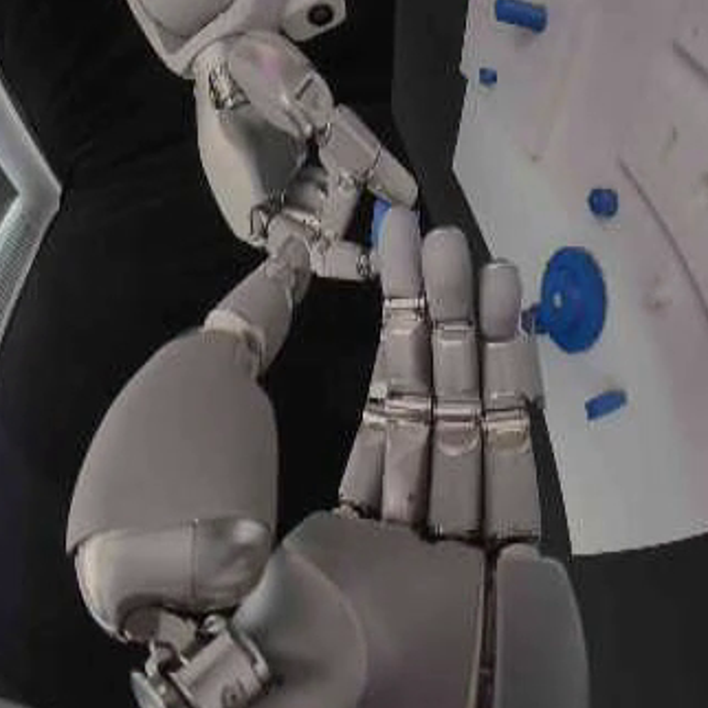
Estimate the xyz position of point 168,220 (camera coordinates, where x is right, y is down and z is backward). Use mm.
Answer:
(-664, -384, -897)

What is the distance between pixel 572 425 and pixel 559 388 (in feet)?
0.08

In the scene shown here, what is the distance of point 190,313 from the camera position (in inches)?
28.91

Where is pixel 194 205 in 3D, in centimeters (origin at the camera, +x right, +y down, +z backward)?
(-56.7, -42.8, -91.9)

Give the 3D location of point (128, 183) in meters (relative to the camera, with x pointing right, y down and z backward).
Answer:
(-1.002, -0.614, -1.007)

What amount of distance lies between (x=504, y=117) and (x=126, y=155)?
1591mm

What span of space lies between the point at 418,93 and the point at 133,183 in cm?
126.2

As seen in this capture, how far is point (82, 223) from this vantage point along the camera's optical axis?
0.93 metres

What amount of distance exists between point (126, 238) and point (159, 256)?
0.22m

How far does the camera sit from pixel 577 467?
178mm

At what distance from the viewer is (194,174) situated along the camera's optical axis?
98.6cm

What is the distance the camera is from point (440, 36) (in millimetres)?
300

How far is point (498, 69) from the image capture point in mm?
190

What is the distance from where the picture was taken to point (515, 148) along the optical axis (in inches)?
8.24

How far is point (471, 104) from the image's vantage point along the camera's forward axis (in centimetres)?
26.3

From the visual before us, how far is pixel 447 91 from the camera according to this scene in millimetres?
326
